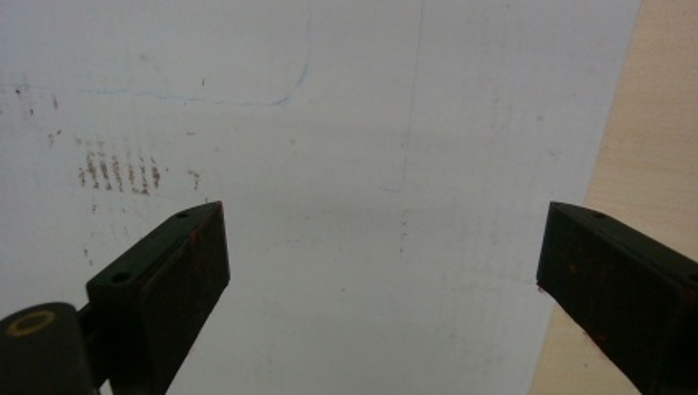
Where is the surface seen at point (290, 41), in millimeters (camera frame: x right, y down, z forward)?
(-34, -92, 210)

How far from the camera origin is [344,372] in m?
0.27

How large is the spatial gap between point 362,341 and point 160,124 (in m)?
0.21

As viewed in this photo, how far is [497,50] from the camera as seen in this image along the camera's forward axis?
0.647 feet

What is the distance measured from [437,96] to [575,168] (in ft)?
0.30

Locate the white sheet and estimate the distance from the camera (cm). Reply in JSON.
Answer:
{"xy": [382, 264], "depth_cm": 24.2}

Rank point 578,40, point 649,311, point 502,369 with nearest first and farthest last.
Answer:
point 649,311 → point 578,40 → point 502,369

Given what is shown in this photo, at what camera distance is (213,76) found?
22.2cm

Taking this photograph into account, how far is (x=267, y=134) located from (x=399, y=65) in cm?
9.1

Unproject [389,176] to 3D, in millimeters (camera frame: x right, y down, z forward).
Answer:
(26, -13, 225)

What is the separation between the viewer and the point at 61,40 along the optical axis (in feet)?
0.75

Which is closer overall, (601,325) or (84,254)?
(601,325)

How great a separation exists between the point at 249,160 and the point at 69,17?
143 mm

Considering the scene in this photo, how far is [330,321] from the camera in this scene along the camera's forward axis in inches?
10.22

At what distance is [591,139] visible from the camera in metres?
0.20

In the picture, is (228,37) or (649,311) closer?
(649,311)

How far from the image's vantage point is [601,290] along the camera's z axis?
75mm

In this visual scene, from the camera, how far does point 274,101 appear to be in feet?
0.73
